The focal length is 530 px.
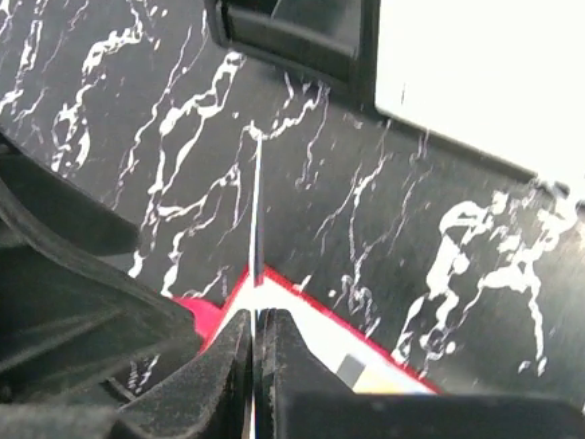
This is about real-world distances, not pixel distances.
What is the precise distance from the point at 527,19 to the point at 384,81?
0.07 metres

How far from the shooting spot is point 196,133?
1.211ft

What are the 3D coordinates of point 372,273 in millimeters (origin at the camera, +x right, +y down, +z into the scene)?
(44, 30, 294)

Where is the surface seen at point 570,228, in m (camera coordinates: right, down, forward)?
(0.132, 0.005, 0.251)

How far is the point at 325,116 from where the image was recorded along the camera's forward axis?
1.062 ft

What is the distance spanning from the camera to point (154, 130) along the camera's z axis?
1.272 feet

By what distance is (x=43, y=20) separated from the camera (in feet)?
1.55

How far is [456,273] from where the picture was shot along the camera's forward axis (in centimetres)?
27.2

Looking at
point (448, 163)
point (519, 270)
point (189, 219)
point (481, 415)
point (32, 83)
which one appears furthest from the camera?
point (32, 83)

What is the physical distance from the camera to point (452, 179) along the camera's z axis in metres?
0.28

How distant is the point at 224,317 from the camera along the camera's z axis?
1.088 ft

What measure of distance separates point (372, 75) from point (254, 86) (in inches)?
4.29

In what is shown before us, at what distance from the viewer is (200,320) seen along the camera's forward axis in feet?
1.11

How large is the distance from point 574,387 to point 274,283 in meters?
0.17

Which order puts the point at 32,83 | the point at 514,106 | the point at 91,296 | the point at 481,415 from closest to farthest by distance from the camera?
the point at 481,415, the point at 91,296, the point at 514,106, the point at 32,83

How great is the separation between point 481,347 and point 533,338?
25mm

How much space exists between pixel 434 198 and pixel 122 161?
235 mm

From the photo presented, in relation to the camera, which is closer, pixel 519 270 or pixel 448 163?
pixel 519 270

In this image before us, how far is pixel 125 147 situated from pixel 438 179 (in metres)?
0.24

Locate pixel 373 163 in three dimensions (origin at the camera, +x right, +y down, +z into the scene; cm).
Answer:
(4.6, -3.2, 30.4)

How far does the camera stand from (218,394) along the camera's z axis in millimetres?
82

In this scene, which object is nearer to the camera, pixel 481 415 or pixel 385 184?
pixel 481 415

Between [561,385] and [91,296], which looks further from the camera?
[561,385]
